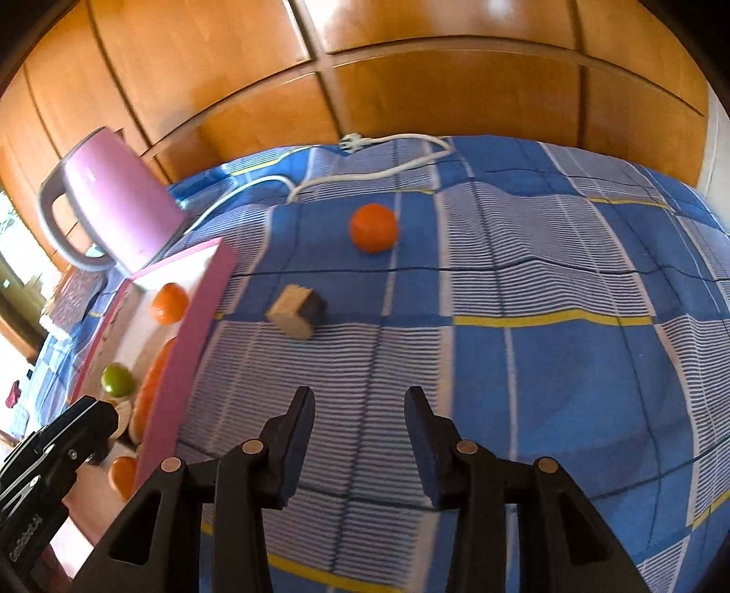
How far off is pixel [412, 383] from whoever took this picture, in centimetres?
14.8 centimeters.
Report the depth value at pixel [140, 242]. [centimetres]
29.9 centimeters.
Can you tell me which is farther away, pixel [198, 426] or pixel [175, 252]?
Pixel [175, 252].
20 centimeters — is pixel [518, 107] closer than that to the camera? Yes or no?
No.
